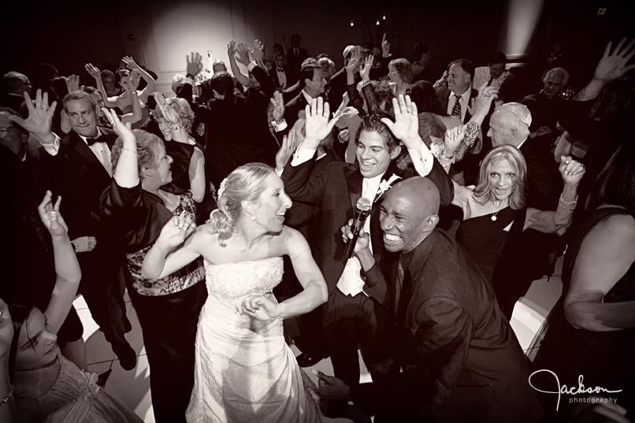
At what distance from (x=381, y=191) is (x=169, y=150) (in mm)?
1439

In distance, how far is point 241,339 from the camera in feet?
5.57

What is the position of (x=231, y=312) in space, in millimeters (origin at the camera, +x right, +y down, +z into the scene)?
(-427, 499, 1701)

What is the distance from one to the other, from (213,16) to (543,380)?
796cm

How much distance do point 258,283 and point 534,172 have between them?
2206mm

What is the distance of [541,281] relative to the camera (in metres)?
3.37

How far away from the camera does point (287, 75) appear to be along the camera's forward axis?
7.54 meters

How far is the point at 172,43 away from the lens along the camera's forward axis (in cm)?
666

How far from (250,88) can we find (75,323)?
226cm

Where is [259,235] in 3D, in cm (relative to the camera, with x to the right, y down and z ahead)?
(-29, 12, 169)

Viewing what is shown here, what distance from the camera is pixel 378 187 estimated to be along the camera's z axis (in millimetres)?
2055

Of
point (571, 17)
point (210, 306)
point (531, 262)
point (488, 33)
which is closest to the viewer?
point (210, 306)

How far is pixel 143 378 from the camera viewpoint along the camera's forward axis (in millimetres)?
2449

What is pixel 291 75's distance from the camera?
25.1 feet

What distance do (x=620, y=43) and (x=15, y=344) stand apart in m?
3.84

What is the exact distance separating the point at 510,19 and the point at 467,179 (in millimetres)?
6312

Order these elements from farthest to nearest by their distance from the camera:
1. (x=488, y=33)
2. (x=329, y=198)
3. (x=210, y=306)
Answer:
1. (x=488, y=33)
2. (x=329, y=198)
3. (x=210, y=306)

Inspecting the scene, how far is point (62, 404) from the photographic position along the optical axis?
1408mm

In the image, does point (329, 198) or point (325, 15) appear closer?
point (329, 198)

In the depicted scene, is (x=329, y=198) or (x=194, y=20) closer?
(x=329, y=198)

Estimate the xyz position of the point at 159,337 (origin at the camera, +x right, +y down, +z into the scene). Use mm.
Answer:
(-914, 729, 1989)

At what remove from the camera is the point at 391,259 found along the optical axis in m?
2.01

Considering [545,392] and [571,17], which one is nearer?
[545,392]
